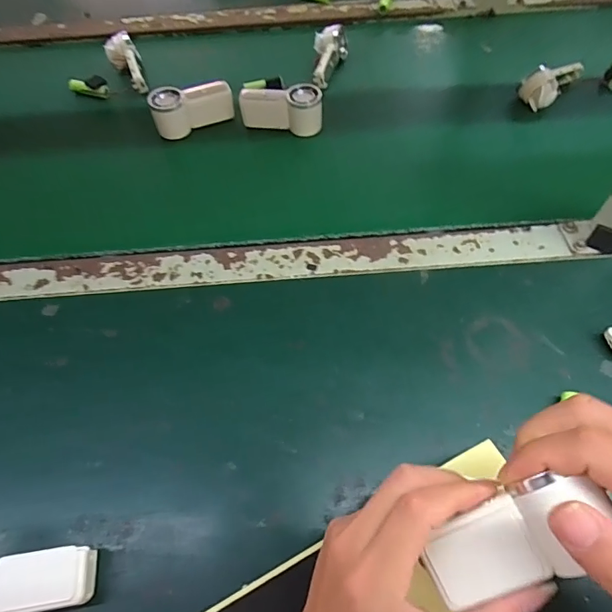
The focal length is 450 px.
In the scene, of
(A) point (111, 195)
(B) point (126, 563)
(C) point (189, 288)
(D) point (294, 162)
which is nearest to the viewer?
(B) point (126, 563)

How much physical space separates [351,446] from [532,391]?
15.2 cm

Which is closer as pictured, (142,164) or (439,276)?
(439,276)

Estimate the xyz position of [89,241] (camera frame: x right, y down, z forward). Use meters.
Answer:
(-0.265, -0.079, 0.552)

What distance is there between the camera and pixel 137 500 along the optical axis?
325mm

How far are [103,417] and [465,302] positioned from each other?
319 mm

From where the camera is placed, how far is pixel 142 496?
0.326 meters

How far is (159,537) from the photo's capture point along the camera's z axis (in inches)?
12.33

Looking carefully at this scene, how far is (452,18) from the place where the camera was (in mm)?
666

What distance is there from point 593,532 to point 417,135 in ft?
1.807

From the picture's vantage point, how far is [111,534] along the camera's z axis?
0.314 meters

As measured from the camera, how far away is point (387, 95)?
0.599 m

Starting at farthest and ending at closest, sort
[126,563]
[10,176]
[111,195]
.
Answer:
[111,195] > [10,176] > [126,563]

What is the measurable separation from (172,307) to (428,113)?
43.3 centimetres

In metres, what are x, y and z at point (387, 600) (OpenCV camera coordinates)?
(0.036, 0.130, 0.199)

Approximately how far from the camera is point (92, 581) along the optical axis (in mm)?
292

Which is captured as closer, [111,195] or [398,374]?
[398,374]

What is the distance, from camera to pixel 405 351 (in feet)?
1.237

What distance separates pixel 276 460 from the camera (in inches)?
13.21

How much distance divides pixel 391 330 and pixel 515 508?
188 mm

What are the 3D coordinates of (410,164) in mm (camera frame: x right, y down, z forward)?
(148, -201, 636)

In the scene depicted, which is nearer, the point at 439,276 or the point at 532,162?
the point at 439,276

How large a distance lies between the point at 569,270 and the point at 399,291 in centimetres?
16.3
